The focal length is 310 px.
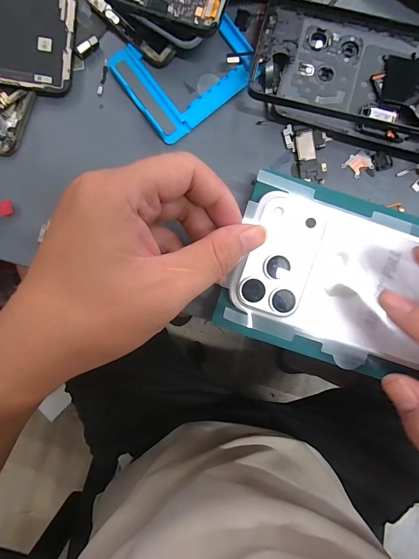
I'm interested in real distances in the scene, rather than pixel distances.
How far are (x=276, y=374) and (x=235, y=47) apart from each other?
880 millimetres

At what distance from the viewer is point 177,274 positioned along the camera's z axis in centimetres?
14.8

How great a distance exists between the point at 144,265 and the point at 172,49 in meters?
0.16

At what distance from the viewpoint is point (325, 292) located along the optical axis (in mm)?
195

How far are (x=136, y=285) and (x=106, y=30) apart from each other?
0.19 meters

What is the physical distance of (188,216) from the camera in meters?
0.19

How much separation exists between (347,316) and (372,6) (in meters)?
0.21

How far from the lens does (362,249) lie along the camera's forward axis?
0.625 ft

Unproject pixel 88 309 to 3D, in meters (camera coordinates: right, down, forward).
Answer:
(-0.053, 0.013, 0.136)

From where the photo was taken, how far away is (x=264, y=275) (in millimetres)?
189

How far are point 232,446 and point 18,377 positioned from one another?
288 mm

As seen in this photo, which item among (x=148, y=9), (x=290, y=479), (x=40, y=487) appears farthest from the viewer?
(x=40, y=487)

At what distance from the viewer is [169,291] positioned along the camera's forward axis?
14.6cm

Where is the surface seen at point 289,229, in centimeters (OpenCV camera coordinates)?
(4.9, -3.0, 18.9)

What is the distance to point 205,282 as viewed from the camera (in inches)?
6.16

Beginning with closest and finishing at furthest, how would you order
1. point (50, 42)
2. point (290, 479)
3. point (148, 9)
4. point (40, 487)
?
point (148, 9), point (50, 42), point (290, 479), point (40, 487)

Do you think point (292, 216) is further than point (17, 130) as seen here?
No

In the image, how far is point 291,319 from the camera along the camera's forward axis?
194 mm

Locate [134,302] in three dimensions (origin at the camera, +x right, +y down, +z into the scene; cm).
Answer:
(-3.4, 1.1, 14.3)

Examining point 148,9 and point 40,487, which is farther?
point 40,487

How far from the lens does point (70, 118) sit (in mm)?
218

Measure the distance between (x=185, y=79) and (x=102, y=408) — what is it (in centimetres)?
41.2

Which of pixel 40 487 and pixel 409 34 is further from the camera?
pixel 40 487
